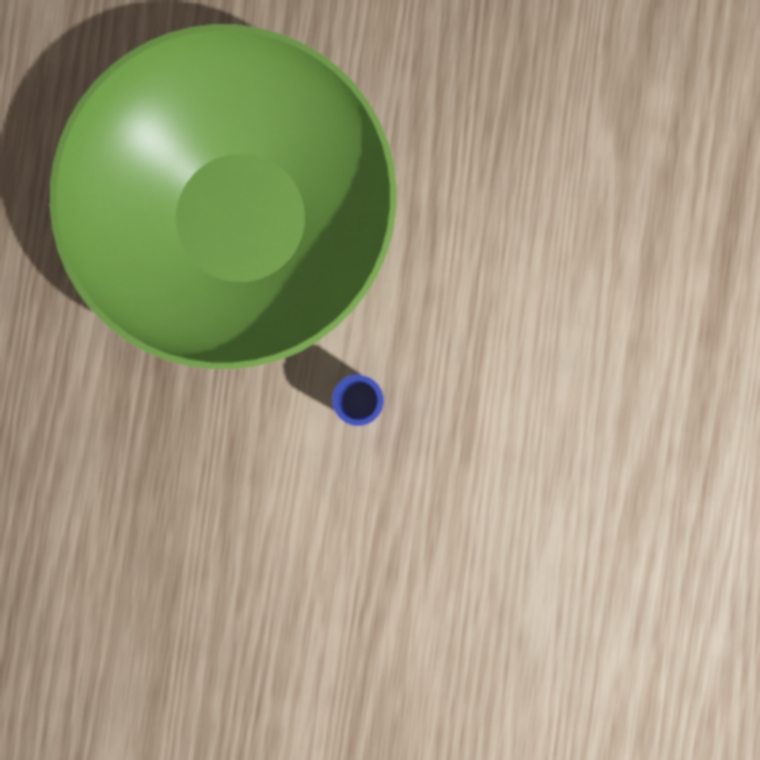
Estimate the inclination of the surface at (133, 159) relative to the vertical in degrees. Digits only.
53
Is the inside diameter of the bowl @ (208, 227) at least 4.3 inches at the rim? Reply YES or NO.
YES
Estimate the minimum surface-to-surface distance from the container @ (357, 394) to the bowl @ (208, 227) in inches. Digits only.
1.2
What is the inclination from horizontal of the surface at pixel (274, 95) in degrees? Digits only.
40
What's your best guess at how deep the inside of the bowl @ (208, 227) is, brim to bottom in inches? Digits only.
2.2
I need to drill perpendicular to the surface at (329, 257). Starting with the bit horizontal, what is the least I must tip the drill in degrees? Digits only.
55
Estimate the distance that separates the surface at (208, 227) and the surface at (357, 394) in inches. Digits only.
6.1
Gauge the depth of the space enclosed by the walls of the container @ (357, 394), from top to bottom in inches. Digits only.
1.6
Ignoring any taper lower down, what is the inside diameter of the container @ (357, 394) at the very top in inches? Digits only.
1.0
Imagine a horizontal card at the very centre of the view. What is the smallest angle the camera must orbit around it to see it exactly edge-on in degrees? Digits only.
89
